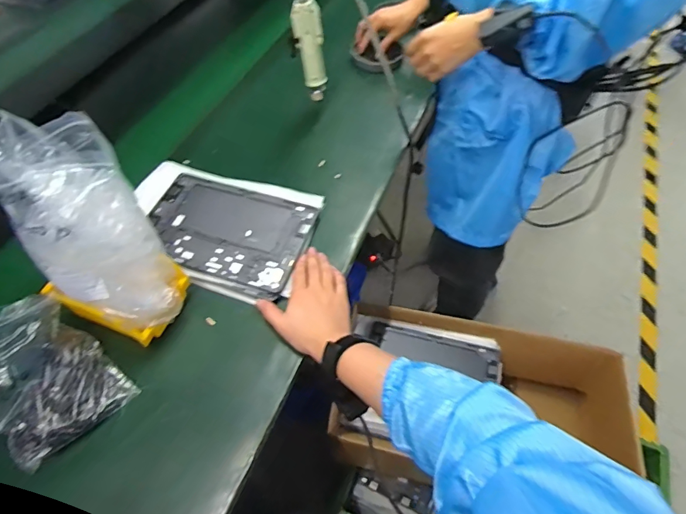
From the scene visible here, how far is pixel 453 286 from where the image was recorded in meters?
1.088

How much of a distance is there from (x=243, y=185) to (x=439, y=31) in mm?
383

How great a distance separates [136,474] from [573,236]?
1410 millimetres

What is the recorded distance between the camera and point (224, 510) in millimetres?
456

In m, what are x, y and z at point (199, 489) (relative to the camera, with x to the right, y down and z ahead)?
(-0.158, 0.254, 0.460)

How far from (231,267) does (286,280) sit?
8.7 cm

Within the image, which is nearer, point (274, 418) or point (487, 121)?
point (274, 418)

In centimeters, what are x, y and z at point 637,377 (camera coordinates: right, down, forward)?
(77.9, 32.0, 118.5)

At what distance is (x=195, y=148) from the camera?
0.766 meters

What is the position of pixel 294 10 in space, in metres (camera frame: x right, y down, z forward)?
(-0.079, -0.396, 0.685)

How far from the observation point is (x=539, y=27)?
582 mm

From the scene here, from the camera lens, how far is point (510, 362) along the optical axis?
93.2cm

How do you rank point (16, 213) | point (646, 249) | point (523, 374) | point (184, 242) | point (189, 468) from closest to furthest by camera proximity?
point (16, 213) < point (189, 468) < point (184, 242) < point (523, 374) < point (646, 249)

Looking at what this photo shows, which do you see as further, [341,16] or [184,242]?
[341,16]

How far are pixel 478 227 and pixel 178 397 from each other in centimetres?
59.9

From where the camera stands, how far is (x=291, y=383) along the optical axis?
21.00 inches

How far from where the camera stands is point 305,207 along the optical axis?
68.1cm

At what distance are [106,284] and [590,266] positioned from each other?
1.435 metres

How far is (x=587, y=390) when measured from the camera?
87.6 centimetres

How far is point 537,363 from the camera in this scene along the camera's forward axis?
0.916 m

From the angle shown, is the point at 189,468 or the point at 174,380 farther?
the point at 174,380

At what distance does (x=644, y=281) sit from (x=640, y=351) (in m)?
0.240

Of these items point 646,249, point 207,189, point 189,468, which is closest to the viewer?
point 189,468
